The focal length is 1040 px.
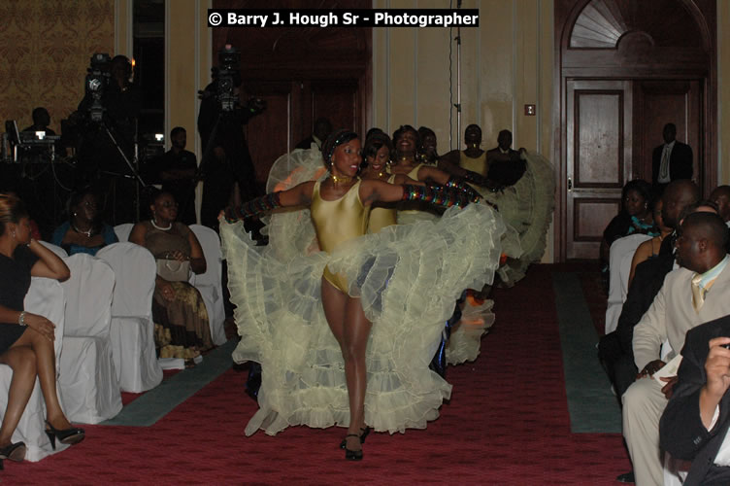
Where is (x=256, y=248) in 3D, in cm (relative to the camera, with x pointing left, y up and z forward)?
(63, -3, 609)

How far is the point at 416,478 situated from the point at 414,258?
1.17 metres

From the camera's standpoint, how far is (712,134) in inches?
551

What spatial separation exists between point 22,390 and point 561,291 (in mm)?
7116

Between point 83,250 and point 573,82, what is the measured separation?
8.44m

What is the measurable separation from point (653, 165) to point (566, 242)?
155 centimetres

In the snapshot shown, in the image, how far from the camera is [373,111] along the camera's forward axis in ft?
47.1

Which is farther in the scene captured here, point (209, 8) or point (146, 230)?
point (209, 8)

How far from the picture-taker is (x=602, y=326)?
920 centimetres

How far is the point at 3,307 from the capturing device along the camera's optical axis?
539 cm

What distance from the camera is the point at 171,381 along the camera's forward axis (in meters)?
7.36

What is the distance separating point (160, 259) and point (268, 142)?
680 centimetres

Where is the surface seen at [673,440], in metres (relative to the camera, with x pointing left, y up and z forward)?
(-0.94, -0.60, 3.20)

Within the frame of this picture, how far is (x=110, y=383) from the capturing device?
6.34 meters

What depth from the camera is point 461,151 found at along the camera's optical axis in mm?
12562

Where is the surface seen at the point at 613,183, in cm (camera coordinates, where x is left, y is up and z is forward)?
(-338, 81, 1422)

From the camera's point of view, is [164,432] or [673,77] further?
[673,77]

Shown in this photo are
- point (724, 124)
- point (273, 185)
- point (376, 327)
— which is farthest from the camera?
point (724, 124)

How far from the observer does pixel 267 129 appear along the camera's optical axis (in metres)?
14.6

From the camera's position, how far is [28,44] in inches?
571

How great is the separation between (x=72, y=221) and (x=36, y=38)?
763cm

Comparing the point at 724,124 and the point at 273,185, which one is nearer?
the point at 273,185

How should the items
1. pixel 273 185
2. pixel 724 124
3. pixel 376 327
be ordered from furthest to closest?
1. pixel 724 124
2. pixel 273 185
3. pixel 376 327
